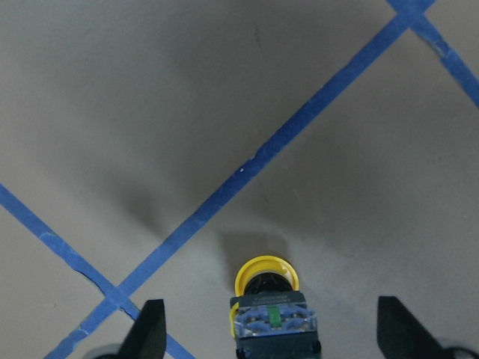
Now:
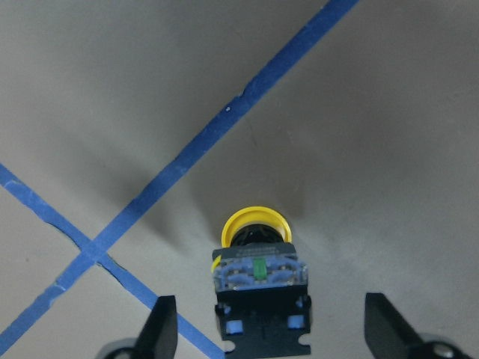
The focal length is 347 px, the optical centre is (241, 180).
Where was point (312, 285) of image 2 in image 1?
[320, 329]
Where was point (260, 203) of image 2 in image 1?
[270, 253]
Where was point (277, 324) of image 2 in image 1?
out of view
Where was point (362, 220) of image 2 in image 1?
[362, 268]
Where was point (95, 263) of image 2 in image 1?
[118, 308]
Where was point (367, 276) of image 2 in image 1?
[369, 320]
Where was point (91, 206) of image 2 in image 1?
[117, 255]
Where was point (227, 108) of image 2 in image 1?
[241, 169]
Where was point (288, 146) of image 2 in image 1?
[294, 202]
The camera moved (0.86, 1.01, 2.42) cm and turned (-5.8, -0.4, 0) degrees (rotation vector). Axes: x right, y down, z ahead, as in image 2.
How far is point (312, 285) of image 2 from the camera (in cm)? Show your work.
In image 1: (320, 329)
Lens distortion: small
Corrected for the turn = (320, 329) rotated by (5.8, 0.4, 0) degrees = (320, 289)
Parallax in x = 320 - 312 = 8 px, too small to triangulate
Estimated depth ≈ 20.5 cm
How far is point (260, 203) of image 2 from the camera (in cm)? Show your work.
In image 1: (270, 253)
Lens distortion: small
Corrected for the turn = (270, 253) rotated by (5.8, 0.4, 0) degrees = (272, 217)
Parallax in y = 217 - 203 = 14 px
Pixels from centre = 217 - 180 = 37 px
Depth = (focal length × move down - pixels from centre × move ahead) / parallax = (347 × 1.01 - 37 × 2.42) / 14 = (350.47 - 89.54) / 14 = 260.93 / 14 = 18.6 cm
